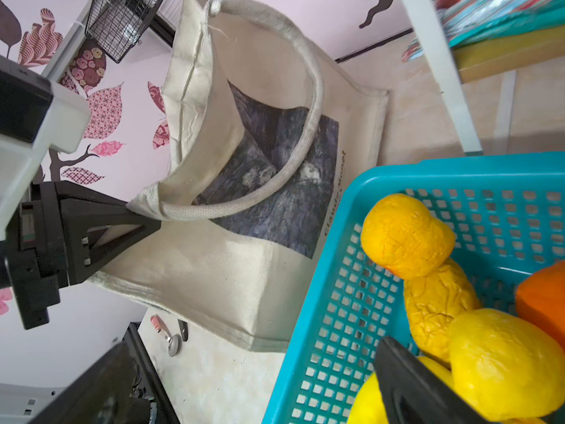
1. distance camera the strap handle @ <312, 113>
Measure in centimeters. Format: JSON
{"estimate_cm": 30.1}
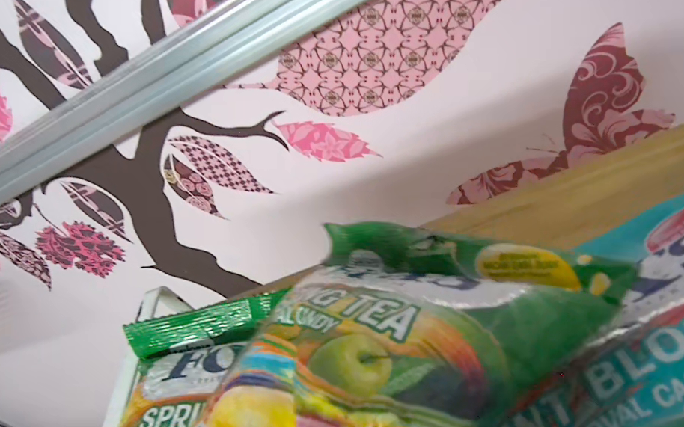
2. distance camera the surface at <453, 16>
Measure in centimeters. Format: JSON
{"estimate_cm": 32.5}
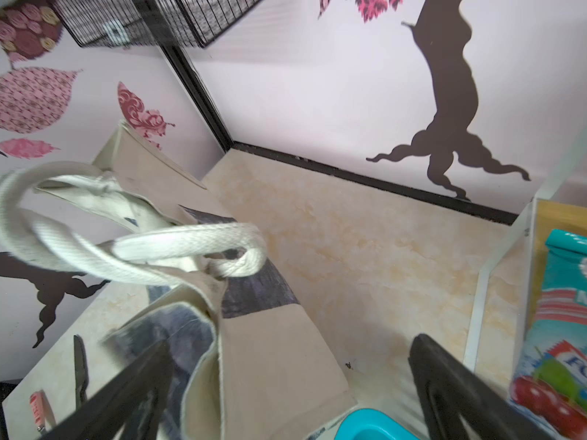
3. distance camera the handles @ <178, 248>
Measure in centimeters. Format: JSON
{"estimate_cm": 14.7}
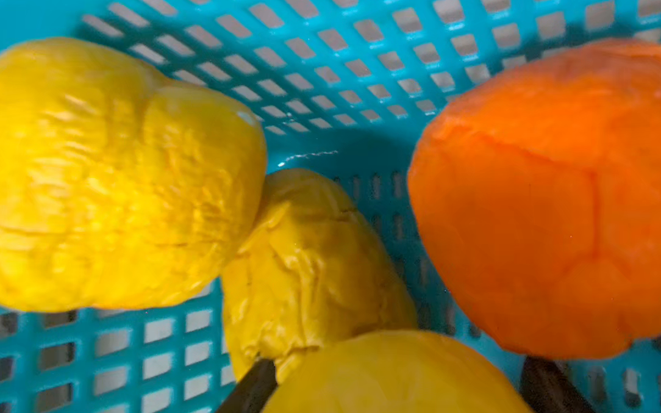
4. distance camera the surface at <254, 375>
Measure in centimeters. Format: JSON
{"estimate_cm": 9.5}
